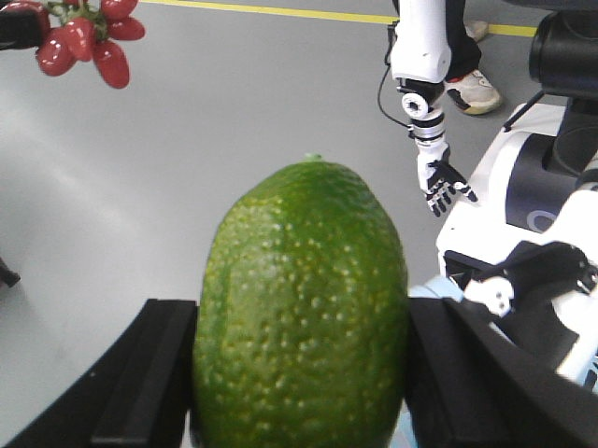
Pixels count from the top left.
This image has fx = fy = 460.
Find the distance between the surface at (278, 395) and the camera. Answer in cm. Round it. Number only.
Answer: 9
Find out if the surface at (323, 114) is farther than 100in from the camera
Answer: No
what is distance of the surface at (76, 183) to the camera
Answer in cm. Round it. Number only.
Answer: 220
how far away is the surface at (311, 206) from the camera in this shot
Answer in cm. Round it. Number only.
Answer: 11
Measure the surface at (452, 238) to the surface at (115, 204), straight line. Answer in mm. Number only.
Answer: 1498
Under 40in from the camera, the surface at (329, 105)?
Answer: No
